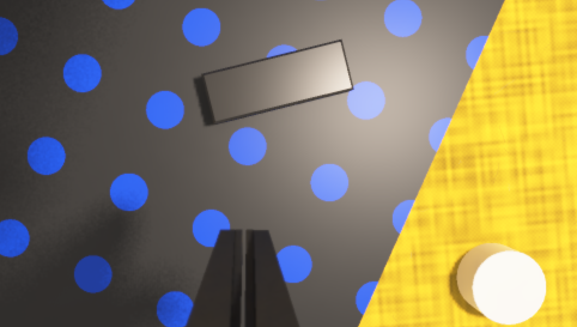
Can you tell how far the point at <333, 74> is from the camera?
About 28.0 cm.
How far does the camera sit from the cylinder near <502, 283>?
About 29.1 cm.
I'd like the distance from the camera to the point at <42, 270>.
About 29.0 cm.
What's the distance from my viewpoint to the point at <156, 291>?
About 29.6 cm.
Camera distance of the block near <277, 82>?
About 27.7 cm.
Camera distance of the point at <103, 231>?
About 29.2 cm.
